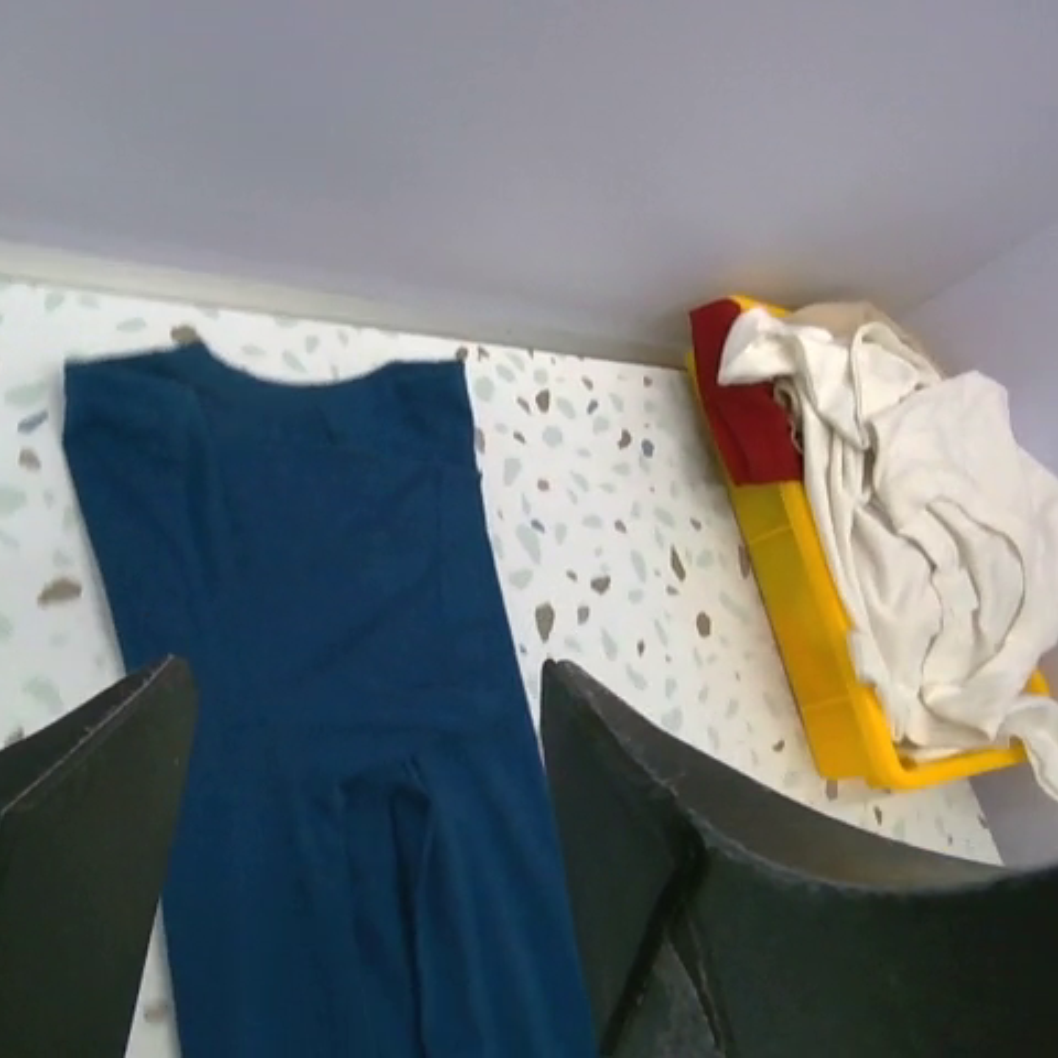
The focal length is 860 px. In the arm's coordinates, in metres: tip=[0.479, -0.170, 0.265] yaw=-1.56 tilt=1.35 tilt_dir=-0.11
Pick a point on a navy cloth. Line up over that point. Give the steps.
Navy cloth: pixel (364, 902)
Going straight down, the gripper lands at: (91, 847)
Offset right in the image ≈ 0.123 m
Offset up in the image ≈ -0.016 m
Image right, in the arm's axes = (cos(yaw), sin(yaw)) = (cos(-1.56), sin(-1.56)) = (0.011, -1.000)
Image up, in the arm's axes = (-sin(yaw), cos(yaw)) = (1.000, 0.011)
Move = offset right × image right + offset up × image up = 0.123 × (0.011, -1.000) + (-0.016) × (1.000, 0.011) = (-0.015, -0.123) m
Target = tip + move = (0.479, -0.170) + (-0.015, -0.123) = (0.464, -0.293) m
Length of the move = √((-0.015)² + (-0.123)²) = 0.124 m
Lined up before moving (within 0.02 m)? 0.124 ≥ 0.02, so no
